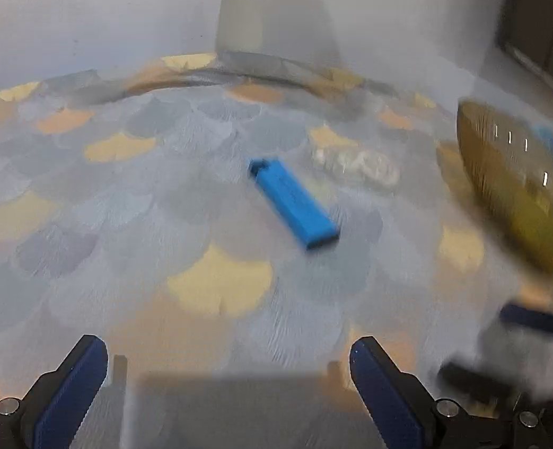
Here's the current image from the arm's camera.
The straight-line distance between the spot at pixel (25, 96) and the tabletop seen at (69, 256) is 23.1 centimeters.
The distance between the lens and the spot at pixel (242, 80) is 30.0 centimeters.
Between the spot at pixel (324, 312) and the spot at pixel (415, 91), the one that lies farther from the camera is the spot at pixel (415, 91).
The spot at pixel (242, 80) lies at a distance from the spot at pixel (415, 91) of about 31.2 centimeters.
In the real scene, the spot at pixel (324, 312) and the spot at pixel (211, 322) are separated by 5.8 centimeters, point to point.
